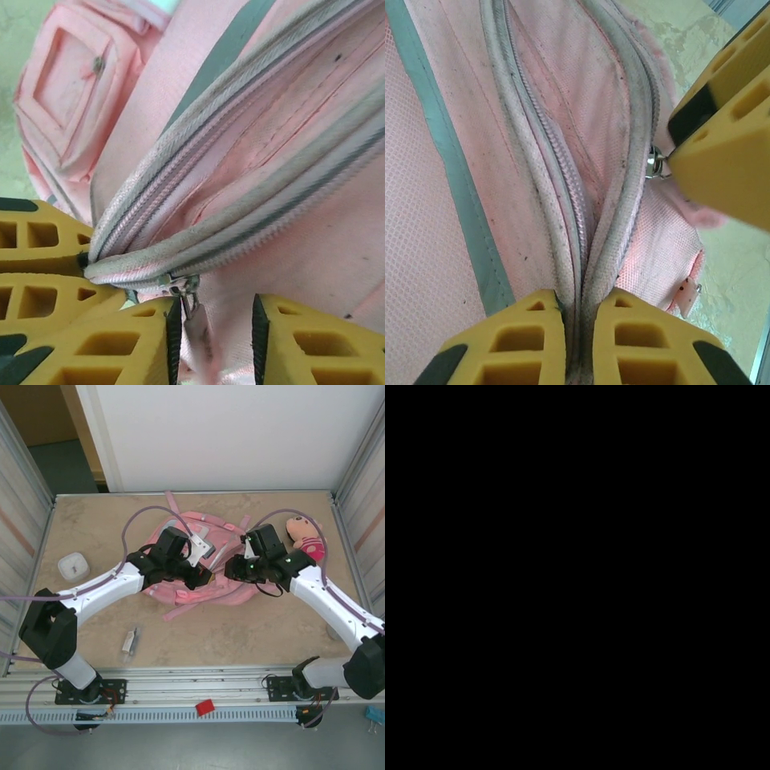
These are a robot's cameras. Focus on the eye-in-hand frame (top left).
1. Which is further off, the spot at pixel x=109, y=317 or the spot at pixel x=132, y=200?
My answer is the spot at pixel x=132, y=200.
2. Distance from camera: which is greater, the spot at pixel x=11, y=166 or the spot at pixel x=193, y=272?
The spot at pixel x=11, y=166.
3. Give the depth of the metal zipper slider located at x=186, y=287 relative to the camera.
Depth: 96 millimetres.
4. What distance is the spot at pixel x=221, y=181 from the camera at?
It's roughly 104 millimetres from the lens.
